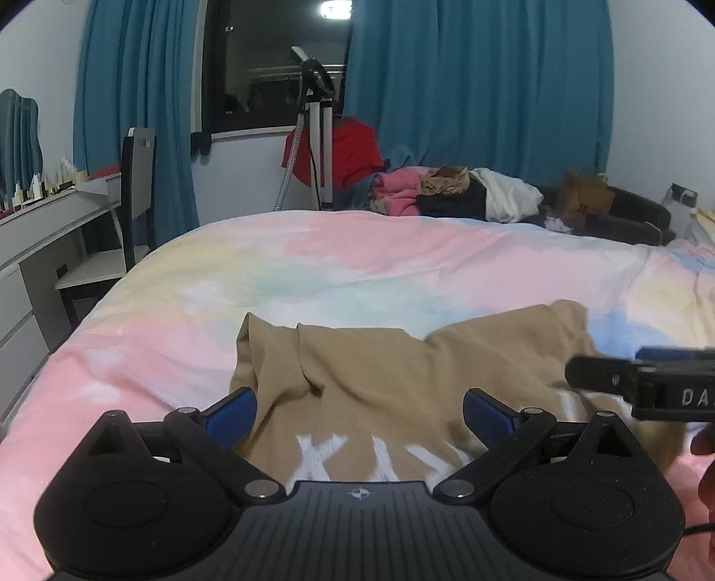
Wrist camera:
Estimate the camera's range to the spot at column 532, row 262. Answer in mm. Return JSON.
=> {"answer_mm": 402}
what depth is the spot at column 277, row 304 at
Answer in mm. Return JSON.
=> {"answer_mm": 318}
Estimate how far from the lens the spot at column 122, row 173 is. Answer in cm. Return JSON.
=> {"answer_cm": 90.1}
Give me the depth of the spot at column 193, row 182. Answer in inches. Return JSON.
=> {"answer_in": 58.4}
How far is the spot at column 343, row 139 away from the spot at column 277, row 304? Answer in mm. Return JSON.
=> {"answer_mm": 1064}
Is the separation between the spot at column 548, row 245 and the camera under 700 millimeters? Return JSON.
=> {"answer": true}
